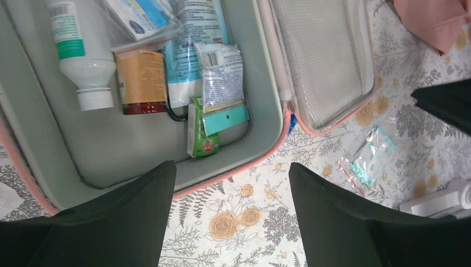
Which way, and how far, should the hand shift sideways to be centered on the white gauze packet at (220,57) in centimeters?
1.6 to the left
How far is the white bottle at (87,65) laterally from where the fingertips are in centimeters?
12.9 to the left
